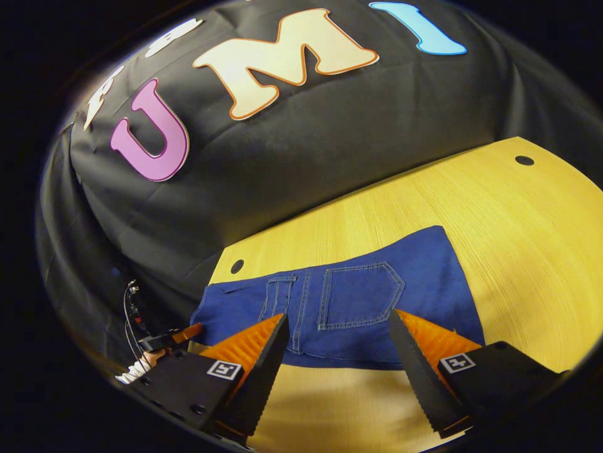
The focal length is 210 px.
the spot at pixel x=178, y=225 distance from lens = 585 millimeters
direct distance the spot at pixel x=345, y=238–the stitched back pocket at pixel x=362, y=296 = 185 millimeters
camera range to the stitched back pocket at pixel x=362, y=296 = 255 millimeters
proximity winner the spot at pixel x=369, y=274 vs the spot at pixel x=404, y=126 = the spot at pixel x=369, y=274
